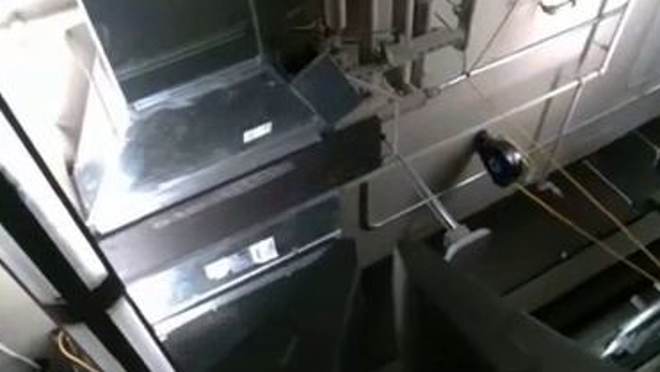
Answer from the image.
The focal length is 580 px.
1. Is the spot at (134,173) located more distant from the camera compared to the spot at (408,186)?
No
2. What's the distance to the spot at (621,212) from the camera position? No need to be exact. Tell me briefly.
Roughly 4.1 m.
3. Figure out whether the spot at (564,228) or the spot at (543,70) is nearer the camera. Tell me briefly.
Should be the spot at (543,70).
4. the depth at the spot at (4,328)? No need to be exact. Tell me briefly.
2.6 m.
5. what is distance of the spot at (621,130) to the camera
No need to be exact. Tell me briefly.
Depth: 4.3 m.
